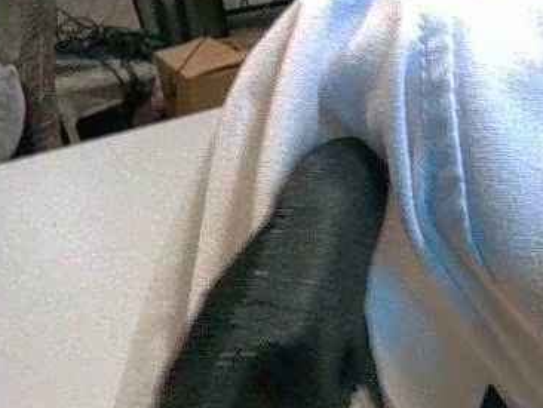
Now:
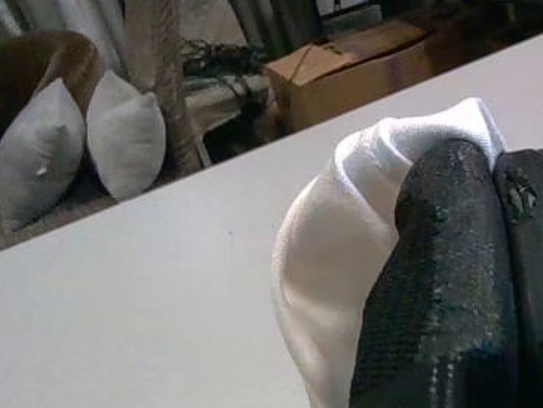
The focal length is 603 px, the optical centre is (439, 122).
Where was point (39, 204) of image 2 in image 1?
out of view
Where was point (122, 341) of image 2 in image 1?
out of view
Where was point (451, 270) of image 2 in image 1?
on the gripper
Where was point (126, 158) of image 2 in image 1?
out of view
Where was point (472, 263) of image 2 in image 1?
on the gripper
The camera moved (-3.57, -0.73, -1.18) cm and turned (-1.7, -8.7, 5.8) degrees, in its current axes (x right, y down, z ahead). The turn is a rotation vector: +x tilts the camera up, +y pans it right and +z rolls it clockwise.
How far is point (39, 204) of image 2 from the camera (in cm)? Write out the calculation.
Match in image 1: out of view, so can't triangulate
Estimated depth ≈ 121.1 cm
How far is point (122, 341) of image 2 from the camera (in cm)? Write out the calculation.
Match in image 1: out of view, so can't triangulate
Estimated depth ≈ 44.5 cm
